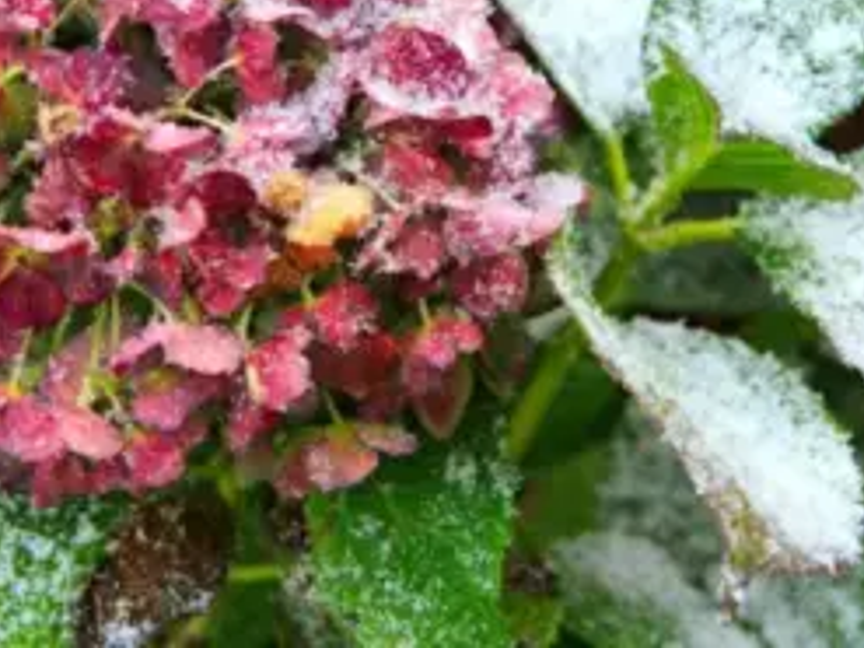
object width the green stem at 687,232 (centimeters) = 0.4
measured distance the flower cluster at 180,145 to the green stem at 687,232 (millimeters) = 128
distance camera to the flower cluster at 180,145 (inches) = 25.0
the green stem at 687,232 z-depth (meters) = 0.717
